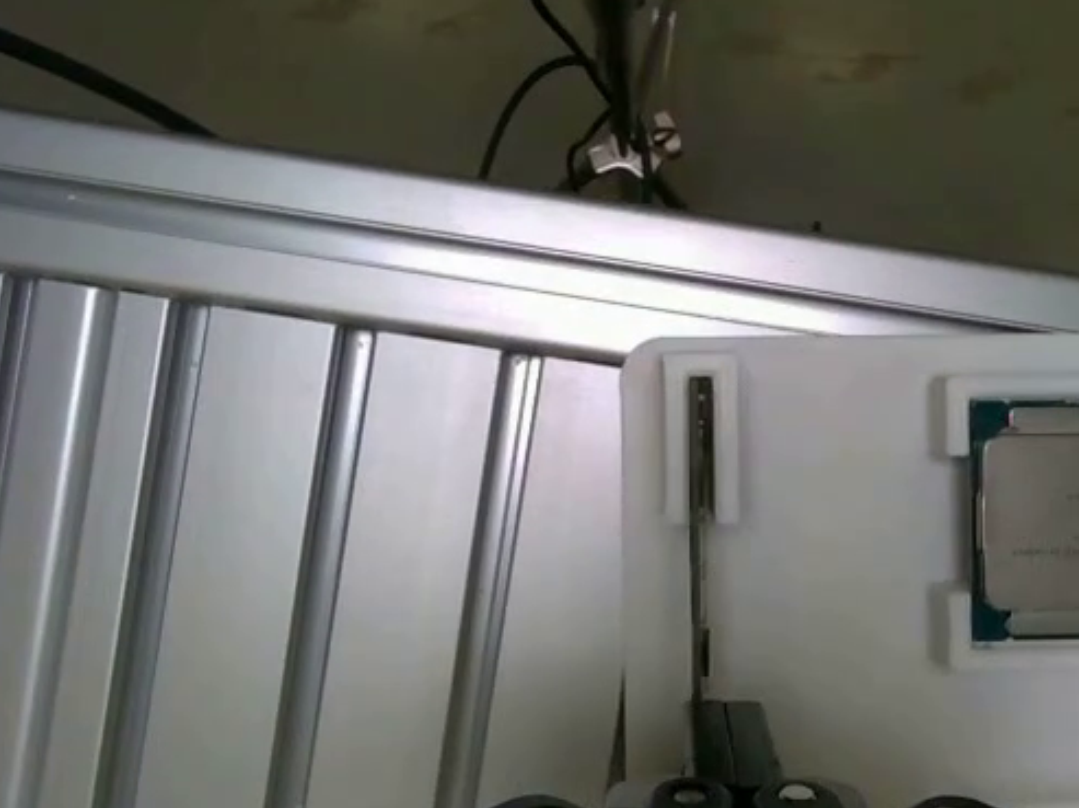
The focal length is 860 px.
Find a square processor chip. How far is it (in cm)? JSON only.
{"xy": [1073, 478], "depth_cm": 18.4}
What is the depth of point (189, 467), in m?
0.201
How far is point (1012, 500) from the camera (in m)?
0.184
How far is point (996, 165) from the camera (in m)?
1.085
